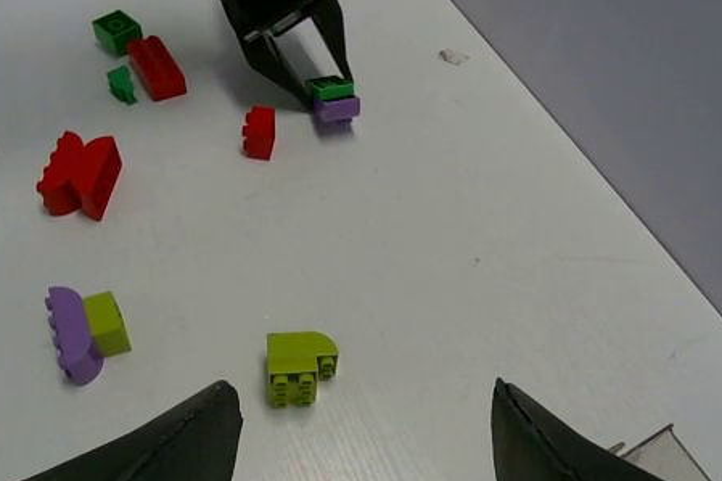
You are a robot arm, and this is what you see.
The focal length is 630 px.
**Question:** Should the operator aim the camera further right or left to frame the purple lego @ (81,362) in the middle?
**Answer:** Left

**Question:** Gripper's leading side when heading for the purple lego @ (81,362), camera view: right or left?
**Answer:** Left

